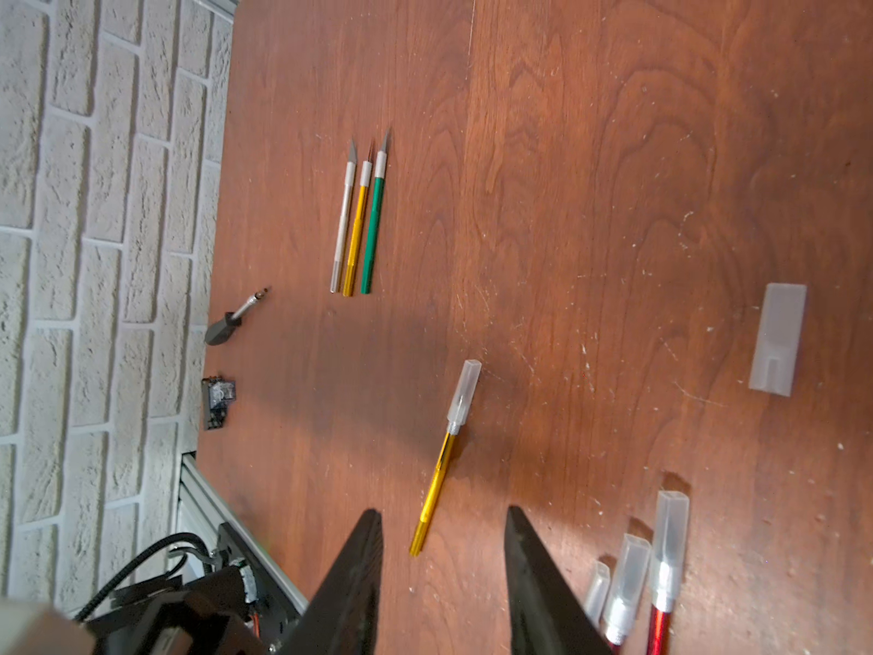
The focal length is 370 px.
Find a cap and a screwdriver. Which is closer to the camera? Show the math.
Cap: at (471, 367), depth ≈ 23.3 cm
Screwdriver: at (224, 326), depth ≈ 50.2 cm
Depths: 23.3 < 50.2
Closer to the camera: cap
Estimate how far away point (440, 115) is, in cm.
27.4
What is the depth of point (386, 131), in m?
0.316
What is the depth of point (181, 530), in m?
0.610
